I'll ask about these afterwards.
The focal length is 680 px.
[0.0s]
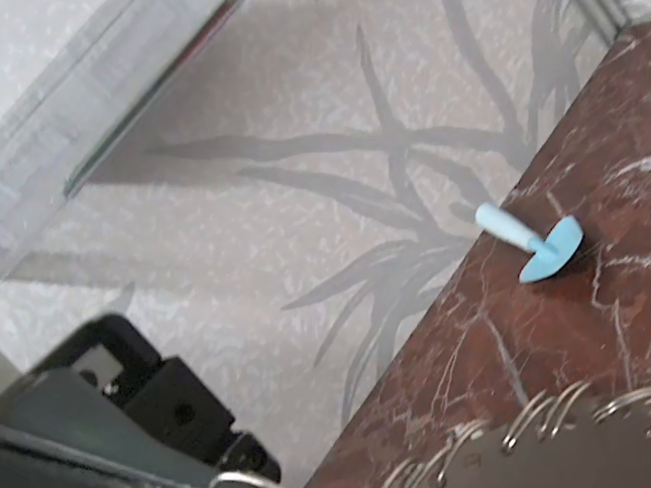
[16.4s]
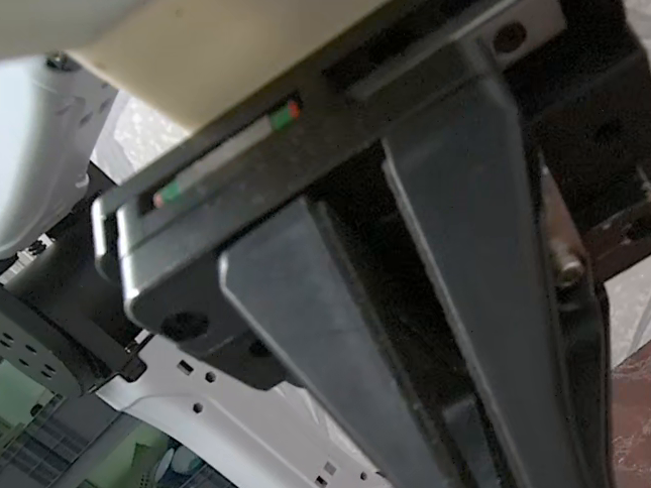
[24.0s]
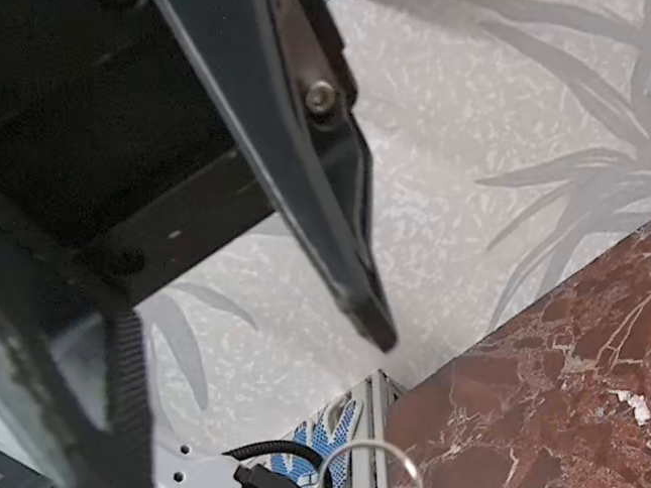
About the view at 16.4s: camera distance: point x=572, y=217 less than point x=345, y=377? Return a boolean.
false
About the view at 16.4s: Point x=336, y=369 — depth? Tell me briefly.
Looks like 10.4 cm.
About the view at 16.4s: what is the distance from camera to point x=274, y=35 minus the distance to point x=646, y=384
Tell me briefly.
Roughly -47.2 cm.
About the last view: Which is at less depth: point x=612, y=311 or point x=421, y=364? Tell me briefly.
I'd say point x=612, y=311.
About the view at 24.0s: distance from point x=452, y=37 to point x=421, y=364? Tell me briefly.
33.9 cm or so.
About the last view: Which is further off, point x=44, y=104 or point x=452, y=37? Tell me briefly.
Point x=452, y=37, by depth.
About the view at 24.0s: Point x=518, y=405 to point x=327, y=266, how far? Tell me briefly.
approx 52.0 cm
